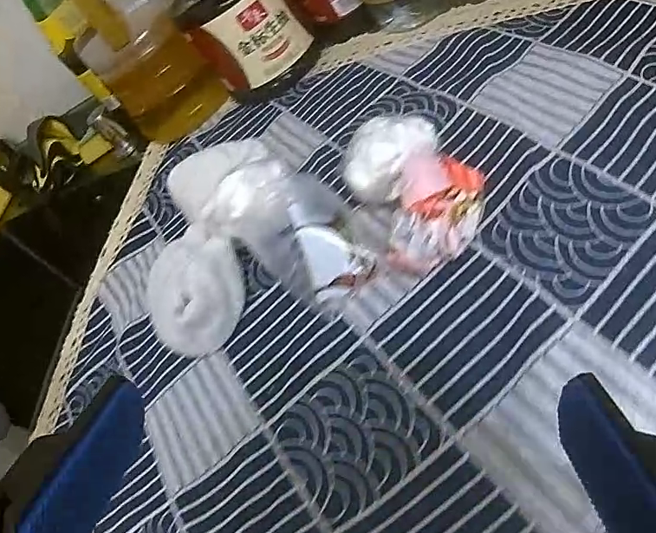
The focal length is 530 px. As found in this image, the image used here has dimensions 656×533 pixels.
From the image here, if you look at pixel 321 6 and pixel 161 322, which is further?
pixel 321 6

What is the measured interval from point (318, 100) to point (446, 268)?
0.211 m

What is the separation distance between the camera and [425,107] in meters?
0.342

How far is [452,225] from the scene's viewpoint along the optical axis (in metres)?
0.255

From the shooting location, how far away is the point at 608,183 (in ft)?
0.792

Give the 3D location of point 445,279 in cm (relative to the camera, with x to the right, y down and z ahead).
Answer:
(6.0, 0.7, 26.6)

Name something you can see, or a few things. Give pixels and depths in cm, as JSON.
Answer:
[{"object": "wrapper", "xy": [430, 209], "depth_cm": 24.6}, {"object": "white wad", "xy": [198, 289], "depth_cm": 28.6}]

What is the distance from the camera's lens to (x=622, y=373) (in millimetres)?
193

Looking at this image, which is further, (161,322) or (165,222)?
(165,222)

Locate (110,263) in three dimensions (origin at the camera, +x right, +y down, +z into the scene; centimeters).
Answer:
(-19.5, -0.1, 45.1)

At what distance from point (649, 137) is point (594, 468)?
216 mm

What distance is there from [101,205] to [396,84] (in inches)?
16.54

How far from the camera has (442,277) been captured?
0.268 metres

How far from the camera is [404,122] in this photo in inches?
11.46

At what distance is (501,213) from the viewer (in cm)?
26.8

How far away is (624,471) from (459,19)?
38.1 centimetres

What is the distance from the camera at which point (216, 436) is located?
11.35 inches

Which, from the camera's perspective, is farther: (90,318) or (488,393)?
(90,318)
